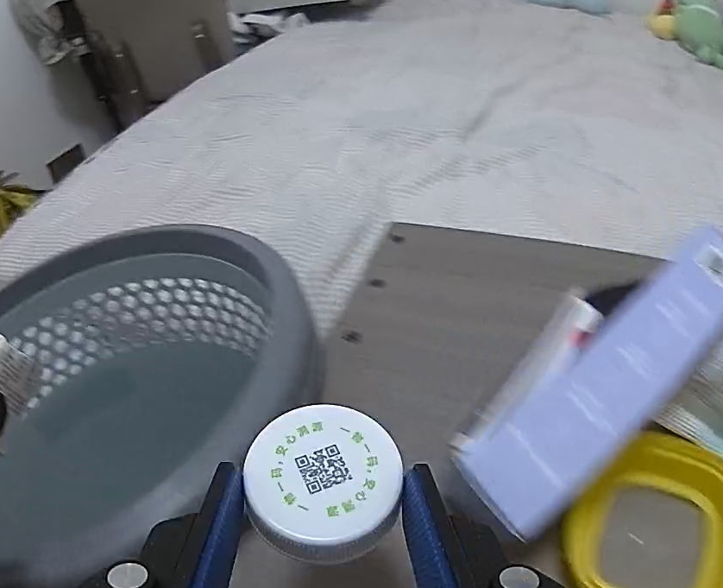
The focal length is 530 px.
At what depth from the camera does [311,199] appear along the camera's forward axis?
1.865 ft

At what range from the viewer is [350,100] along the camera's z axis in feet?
2.63

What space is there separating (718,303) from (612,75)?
2.787ft

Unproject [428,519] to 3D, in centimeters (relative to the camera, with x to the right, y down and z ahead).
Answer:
(1.4, 4.3, 9.6)

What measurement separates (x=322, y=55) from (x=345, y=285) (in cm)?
78.6

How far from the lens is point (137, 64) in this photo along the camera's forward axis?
1318 millimetres

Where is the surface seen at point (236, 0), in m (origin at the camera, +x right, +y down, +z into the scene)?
(-0.344, -0.865, 1.346)

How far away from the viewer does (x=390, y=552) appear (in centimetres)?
17.3

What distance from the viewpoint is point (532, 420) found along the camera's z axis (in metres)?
0.15

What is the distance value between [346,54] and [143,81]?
0.69 m

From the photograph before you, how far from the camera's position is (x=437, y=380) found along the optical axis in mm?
232

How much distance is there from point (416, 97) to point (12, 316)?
0.66 metres

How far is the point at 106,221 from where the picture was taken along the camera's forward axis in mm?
611

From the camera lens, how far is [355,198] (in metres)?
0.56

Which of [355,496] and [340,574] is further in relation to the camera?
[340,574]

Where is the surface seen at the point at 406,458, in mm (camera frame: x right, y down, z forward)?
(19, 65, 204)

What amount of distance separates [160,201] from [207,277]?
1.136ft

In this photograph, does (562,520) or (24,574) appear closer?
(24,574)

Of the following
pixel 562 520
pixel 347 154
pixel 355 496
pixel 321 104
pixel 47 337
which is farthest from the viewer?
pixel 321 104

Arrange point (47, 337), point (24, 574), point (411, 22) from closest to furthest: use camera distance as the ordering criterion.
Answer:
1. point (24, 574)
2. point (47, 337)
3. point (411, 22)

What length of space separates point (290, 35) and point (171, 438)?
1175 millimetres

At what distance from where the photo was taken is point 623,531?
164 millimetres

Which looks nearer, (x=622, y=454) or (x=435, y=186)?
(x=622, y=454)
